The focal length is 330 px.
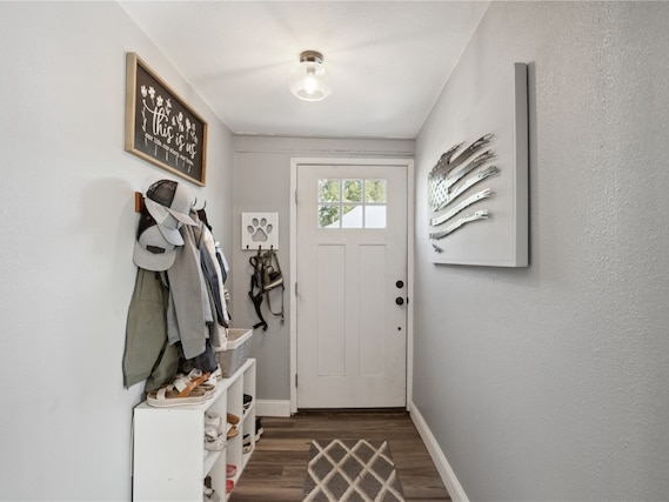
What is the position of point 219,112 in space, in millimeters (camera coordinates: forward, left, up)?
(2329, 799, 969)

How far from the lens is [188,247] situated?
149 centimetres

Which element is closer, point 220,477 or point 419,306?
point 220,477

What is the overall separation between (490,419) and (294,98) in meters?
2.00

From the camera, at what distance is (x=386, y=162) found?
8.91 ft

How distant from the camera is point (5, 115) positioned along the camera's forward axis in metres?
0.87

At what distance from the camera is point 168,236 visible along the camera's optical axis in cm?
142

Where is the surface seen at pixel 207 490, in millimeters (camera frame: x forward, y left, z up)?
(1621, 613, -1166)

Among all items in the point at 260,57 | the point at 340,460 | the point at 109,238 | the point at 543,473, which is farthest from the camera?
the point at 340,460

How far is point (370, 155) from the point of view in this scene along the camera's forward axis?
107 inches

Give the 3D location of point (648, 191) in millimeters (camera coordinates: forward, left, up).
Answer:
(602, -599, 114)

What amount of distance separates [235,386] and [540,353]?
168 cm

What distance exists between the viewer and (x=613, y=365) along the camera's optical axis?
689 mm

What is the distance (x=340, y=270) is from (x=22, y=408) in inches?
79.9

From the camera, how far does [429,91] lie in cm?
195

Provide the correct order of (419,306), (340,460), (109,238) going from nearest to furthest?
(109,238) < (340,460) < (419,306)

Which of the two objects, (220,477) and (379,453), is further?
(379,453)

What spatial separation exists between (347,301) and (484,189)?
170cm

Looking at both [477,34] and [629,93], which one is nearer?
[629,93]

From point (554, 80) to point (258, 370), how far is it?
2656 mm

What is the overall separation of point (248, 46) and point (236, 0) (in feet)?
0.92

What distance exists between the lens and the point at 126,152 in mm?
1378

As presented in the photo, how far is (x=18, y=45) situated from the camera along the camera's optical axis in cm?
92
